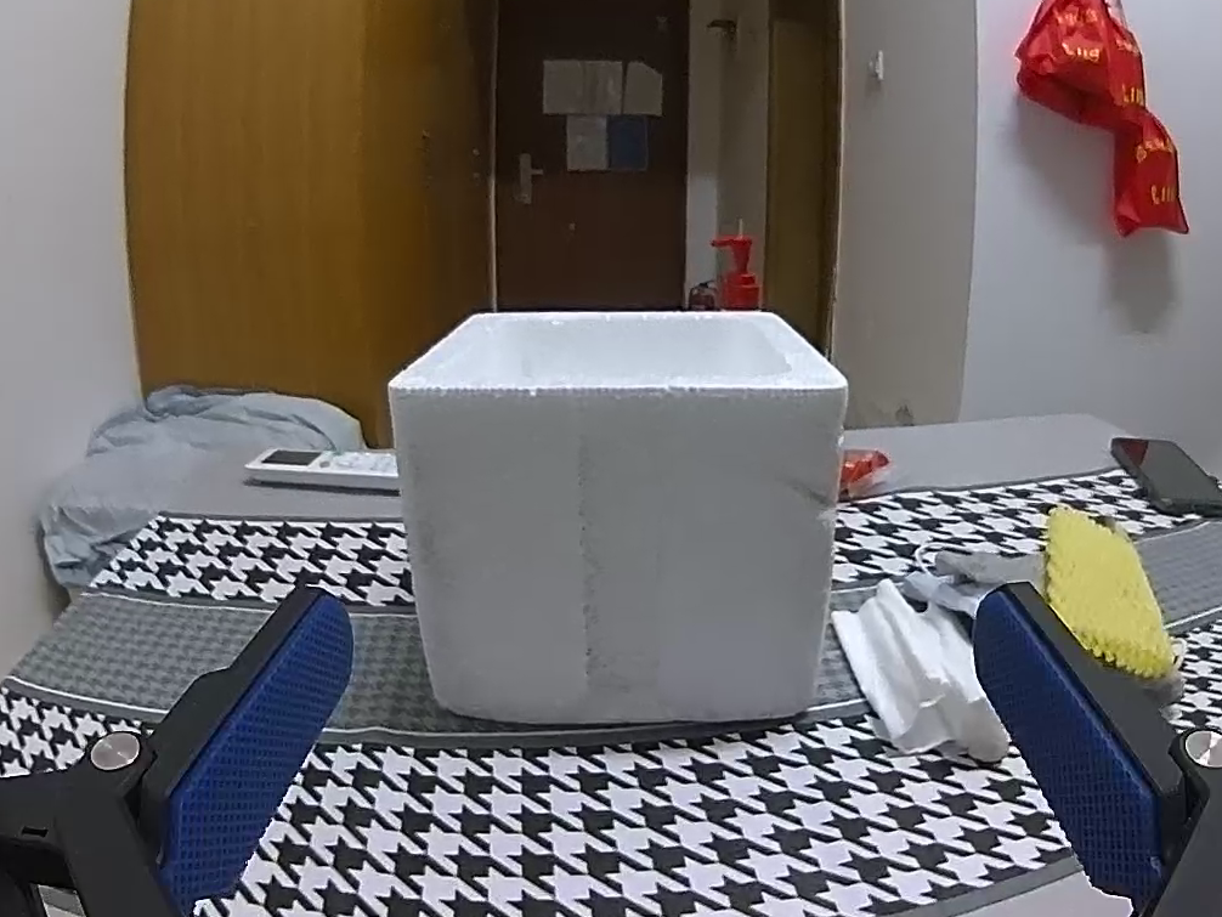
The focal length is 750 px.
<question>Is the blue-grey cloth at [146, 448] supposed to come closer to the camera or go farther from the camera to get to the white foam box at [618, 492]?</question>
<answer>closer</answer>
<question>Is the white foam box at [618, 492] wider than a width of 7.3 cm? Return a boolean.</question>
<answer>true</answer>
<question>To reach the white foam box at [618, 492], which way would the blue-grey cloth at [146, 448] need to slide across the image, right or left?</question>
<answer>right</answer>
